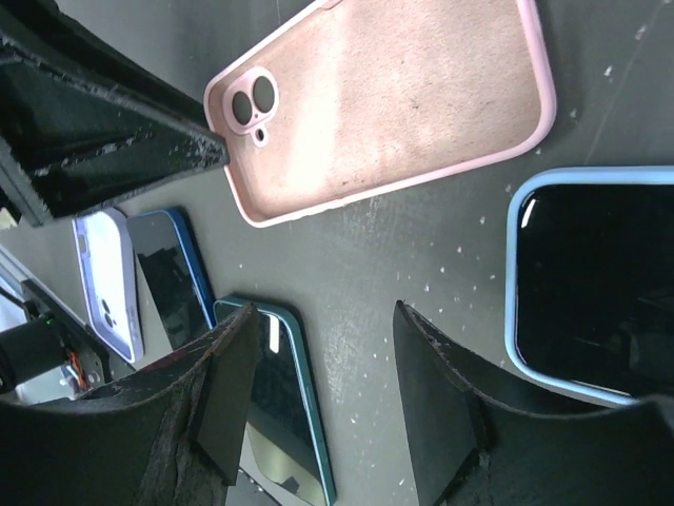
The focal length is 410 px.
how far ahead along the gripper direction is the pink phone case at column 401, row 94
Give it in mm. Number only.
67
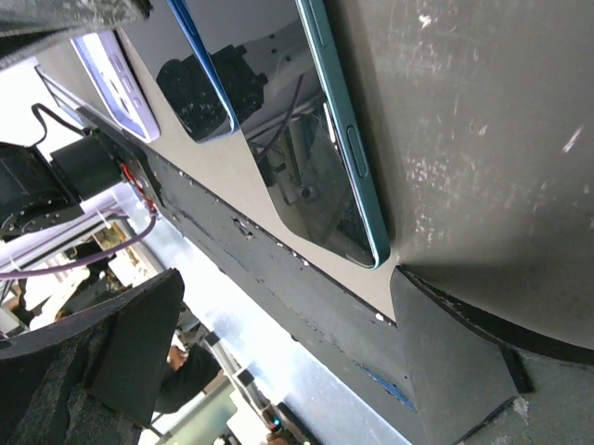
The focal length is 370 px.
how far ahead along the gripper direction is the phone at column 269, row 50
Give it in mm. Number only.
38
